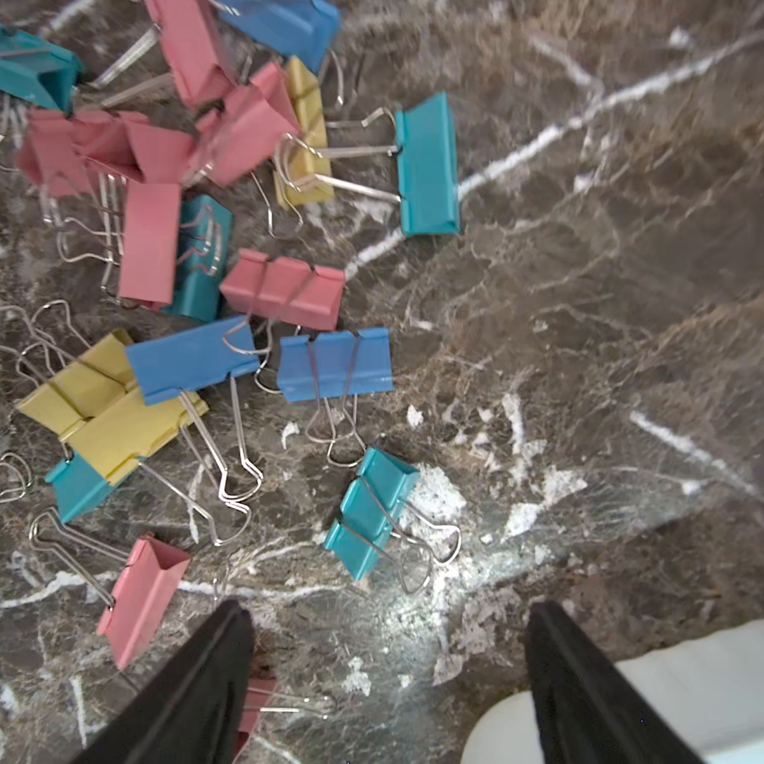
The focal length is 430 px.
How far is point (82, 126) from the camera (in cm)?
16.8
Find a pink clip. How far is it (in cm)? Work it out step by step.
Location: (144, 600)
Edge pixels: (112, 591), (163, 615)
Size in the image = √((163 − 112)² + (615 − 591)²) = 56 px
Physical size ≈ 2.8 cm
Depth = focal length × physical size / size in the image = 430 × 2.8 / 56 = 21.5 cm
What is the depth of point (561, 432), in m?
0.20
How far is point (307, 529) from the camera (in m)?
0.21
